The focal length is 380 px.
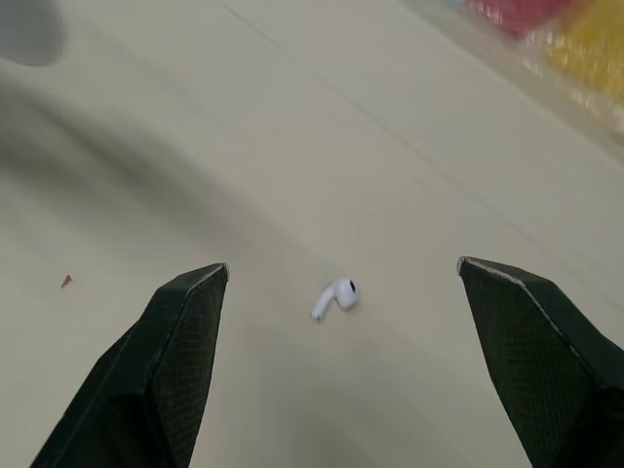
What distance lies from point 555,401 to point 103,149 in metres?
0.257

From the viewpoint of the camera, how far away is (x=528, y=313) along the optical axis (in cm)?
7.0

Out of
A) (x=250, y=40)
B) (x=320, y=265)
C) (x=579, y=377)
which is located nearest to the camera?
(x=579, y=377)

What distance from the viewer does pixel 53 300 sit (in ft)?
0.618

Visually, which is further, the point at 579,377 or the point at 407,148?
the point at 407,148

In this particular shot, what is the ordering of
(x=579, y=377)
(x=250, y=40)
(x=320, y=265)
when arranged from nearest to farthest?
1. (x=579, y=377)
2. (x=320, y=265)
3. (x=250, y=40)

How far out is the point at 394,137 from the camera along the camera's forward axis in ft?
1.014

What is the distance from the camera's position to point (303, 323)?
0.203m

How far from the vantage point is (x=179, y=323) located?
0.227 feet

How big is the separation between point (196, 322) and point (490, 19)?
0.468m

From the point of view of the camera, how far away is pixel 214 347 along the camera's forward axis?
0.293 ft

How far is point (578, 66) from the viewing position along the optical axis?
15.44 inches

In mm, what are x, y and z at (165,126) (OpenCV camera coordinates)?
(-100, -74, 255)

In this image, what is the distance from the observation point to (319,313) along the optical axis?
206 mm

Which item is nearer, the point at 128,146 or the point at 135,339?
the point at 135,339

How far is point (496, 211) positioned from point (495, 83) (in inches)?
6.83

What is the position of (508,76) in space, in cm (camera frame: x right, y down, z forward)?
(20.5, -16.9, 39.8)

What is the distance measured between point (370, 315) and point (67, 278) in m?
0.162

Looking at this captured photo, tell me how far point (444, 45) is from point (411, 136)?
15.5cm

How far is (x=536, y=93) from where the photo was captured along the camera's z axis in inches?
15.56

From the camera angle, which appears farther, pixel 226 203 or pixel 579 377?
pixel 226 203

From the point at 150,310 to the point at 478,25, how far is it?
19.33 inches

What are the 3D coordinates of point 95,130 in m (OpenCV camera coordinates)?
(-0.139, -0.067, 0.240)
